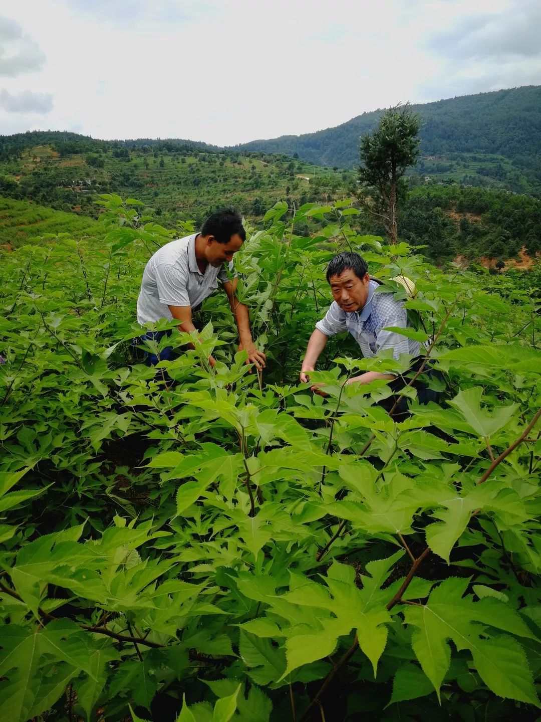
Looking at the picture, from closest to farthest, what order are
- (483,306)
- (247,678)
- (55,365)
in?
(247,678), (55,365), (483,306)

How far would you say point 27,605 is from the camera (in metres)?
0.68

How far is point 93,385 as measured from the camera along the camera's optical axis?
218cm

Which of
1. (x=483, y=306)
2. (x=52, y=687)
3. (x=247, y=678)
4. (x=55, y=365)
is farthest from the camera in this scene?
(x=483, y=306)

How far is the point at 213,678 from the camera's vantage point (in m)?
1.09

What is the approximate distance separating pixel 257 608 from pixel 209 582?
10.6 inches

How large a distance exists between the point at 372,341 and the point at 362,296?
36 cm

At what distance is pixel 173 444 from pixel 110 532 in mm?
1160

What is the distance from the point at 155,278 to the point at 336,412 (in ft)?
6.74

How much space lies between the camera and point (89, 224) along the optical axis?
36.9 meters

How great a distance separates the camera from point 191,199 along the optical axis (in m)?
71.1

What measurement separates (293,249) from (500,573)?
244 cm

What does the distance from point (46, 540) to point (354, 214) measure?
2.81 meters

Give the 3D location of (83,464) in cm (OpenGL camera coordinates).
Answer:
(-114, -63, -232)

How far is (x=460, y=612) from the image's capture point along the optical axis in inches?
27.3

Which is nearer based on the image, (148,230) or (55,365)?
(55,365)

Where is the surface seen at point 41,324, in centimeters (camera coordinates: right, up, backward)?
(-140, 22, -233)

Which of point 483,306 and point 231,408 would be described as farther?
point 483,306

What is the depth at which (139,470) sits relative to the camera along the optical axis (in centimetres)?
280

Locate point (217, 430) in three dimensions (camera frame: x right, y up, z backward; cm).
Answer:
(-29, -38, -206)

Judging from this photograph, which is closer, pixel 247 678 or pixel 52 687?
pixel 52 687

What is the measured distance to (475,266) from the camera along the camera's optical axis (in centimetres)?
466

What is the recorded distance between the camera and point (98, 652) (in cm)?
88
